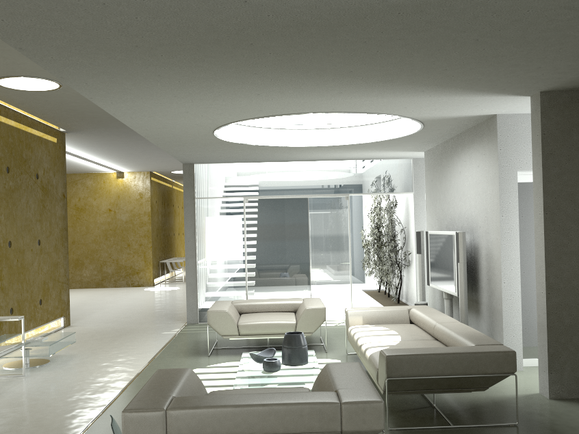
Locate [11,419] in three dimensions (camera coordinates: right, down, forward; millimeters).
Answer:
(-2369, 1725, 5165)

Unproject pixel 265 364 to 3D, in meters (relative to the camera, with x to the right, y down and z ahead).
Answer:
(-0.22, 1.39, 5.71)

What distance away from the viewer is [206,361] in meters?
7.23

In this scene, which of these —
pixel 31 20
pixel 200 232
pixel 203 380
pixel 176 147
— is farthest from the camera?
pixel 200 232

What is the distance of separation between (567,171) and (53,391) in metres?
5.30

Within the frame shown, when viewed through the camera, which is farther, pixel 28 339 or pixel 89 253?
pixel 89 253

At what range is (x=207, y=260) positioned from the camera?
10239 mm

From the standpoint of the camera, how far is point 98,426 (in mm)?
4908

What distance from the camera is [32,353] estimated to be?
23.3 ft

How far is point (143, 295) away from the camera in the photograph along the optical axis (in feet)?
49.1

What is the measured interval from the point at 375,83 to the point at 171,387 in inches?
109

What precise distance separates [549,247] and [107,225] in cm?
1414

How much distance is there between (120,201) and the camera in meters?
17.3

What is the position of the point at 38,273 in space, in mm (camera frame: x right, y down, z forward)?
(-3756, 851, 9111)

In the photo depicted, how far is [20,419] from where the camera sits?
16.9 feet

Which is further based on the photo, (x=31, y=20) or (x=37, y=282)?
(x=37, y=282)

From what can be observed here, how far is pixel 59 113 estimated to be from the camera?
8724mm

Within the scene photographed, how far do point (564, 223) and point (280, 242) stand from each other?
18.3 feet

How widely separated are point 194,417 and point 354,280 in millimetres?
13250

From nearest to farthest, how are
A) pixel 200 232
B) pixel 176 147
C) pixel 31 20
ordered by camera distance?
pixel 31 20
pixel 176 147
pixel 200 232

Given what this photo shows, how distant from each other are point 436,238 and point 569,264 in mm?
2771

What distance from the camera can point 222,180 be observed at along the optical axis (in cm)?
1027

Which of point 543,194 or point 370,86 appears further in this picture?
point 543,194
